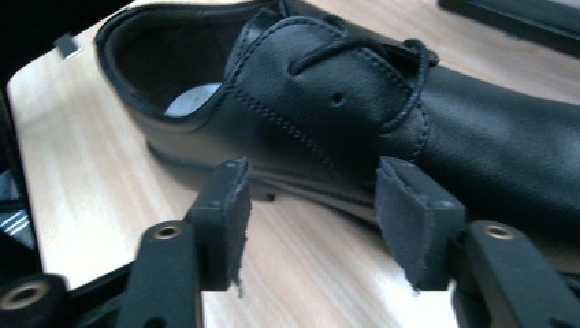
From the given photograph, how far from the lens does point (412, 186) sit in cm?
8.0

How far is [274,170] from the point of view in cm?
14.7

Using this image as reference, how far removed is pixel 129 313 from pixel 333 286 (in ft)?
0.409

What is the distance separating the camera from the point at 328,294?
15.2 cm

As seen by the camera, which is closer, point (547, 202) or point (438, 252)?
point (438, 252)

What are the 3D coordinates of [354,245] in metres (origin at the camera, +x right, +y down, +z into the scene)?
(0.036, 0.045, 0.162)

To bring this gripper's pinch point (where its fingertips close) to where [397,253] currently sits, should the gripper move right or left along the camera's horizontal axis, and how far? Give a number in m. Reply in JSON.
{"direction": "right", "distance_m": 0.023}

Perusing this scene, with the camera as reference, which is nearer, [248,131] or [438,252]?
[438,252]

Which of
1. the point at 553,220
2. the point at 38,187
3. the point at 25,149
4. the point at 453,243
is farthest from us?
the point at 25,149

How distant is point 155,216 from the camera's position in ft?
0.656

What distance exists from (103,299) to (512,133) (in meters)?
0.145

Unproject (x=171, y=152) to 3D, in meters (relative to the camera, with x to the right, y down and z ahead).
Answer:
(-0.071, -0.007, 0.181)

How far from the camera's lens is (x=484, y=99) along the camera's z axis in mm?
123

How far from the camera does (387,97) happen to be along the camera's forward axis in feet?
0.398

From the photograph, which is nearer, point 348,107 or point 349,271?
point 348,107

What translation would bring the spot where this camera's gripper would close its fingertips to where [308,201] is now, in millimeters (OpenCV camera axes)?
(3, 17, 69)

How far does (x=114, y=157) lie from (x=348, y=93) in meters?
0.202

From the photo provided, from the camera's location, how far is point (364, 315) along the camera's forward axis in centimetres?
14.4

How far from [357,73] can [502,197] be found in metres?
0.076

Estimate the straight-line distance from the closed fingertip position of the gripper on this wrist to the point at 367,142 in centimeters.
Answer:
3.2

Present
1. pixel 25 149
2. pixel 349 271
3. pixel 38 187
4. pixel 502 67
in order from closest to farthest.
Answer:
pixel 349 271
pixel 502 67
pixel 38 187
pixel 25 149

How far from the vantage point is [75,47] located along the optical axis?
34.2 cm

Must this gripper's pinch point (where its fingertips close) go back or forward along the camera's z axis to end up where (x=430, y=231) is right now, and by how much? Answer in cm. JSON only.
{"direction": "back", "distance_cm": 4.1}

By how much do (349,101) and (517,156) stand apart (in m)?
0.069

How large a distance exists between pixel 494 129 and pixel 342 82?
0.208 feet

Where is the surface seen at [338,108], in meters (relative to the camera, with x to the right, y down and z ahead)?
(0.021, -0.023, 0.124)

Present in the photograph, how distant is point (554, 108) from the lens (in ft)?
0.399
